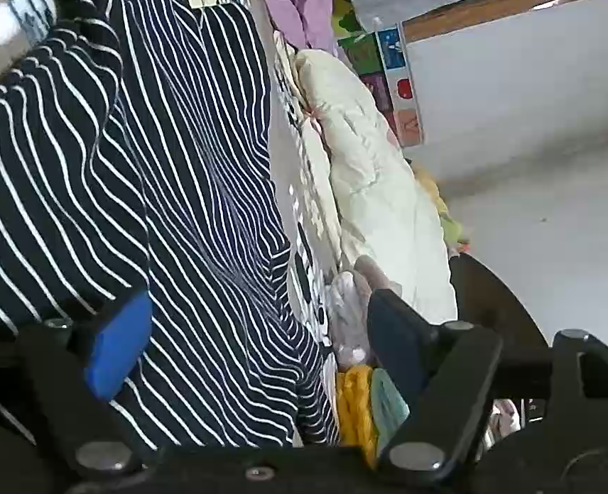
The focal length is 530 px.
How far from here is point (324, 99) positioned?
1254 mm

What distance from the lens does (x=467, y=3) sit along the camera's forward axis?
5.718ft

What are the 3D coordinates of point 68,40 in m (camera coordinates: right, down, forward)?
(-0.093, -0.081, 0.184)

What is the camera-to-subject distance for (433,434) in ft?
0.231

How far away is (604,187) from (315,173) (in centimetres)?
151.7

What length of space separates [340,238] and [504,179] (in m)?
1.362

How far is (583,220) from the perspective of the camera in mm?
1920

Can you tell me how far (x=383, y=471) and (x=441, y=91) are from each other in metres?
2.093

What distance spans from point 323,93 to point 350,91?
0.085 meters

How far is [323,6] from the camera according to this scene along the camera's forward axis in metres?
1.463

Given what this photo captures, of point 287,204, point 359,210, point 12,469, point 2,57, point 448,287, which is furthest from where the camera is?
point 448,287

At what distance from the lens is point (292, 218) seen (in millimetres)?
732

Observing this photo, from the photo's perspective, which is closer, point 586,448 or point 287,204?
point 586,448

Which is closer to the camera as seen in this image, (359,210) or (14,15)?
(14,15)

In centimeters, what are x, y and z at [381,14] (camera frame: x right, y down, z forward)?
(28.2, -79.6, 169.9)

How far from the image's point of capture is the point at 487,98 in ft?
6.623

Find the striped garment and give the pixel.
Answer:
(130, 175)

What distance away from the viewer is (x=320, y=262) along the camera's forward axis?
0.876 metres
